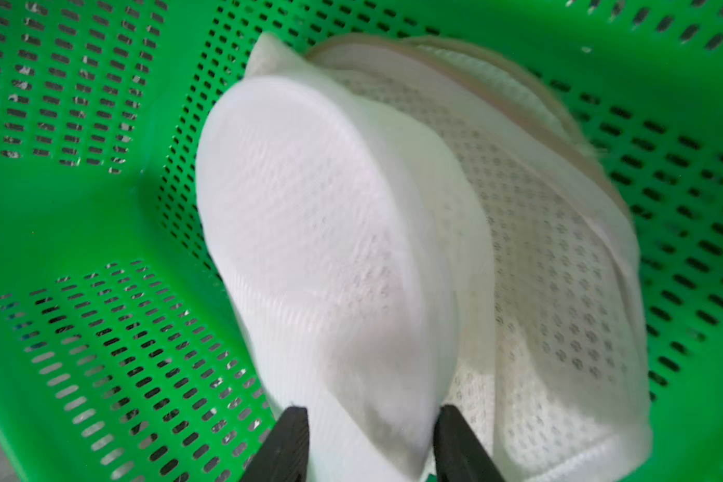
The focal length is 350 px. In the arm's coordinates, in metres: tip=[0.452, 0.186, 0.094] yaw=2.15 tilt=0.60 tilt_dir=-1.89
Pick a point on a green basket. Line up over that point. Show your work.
Green basket: at (699, 26)
Going straight down, the gripper lands at: (374, 423)
Error right in the image ≈ 0.085 m
Error up in the image ≈ 0.107 m
Image right, in the arm's axes = (cos(yaw), sin(yaw)) = (cos(2.15), sin(2.15)) = (-0.547, 0.837)
Image up, in the arm's axes = (-sin(yaw), cos(yaw)) = (-0.837, -0.547)
Move = error right × image right + error up × image up = 0.085 × (-0.547, 0.837) + 0.107 × (-0.837, -0.547) = (-0.136, 0.013) m
Target = tip + move = (0.452, 0.186) + (-0.136, 0.013) = (0.316, 0.199) m
Length of the move = √((-0.136)² + 0.013²) = 0.137 m
Lined up before the move (within 0.02 m)? 0.137 ≥ 0.02, so no
